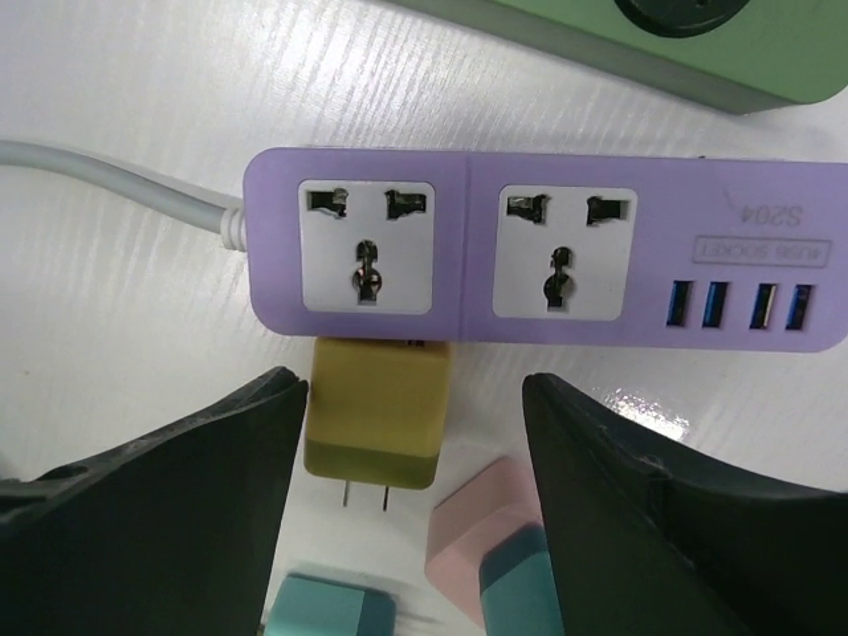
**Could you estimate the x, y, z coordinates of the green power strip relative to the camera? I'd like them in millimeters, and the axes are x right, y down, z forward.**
(73, -59, 118)

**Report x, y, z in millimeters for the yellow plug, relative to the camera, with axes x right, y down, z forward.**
(-12, 22, 146)

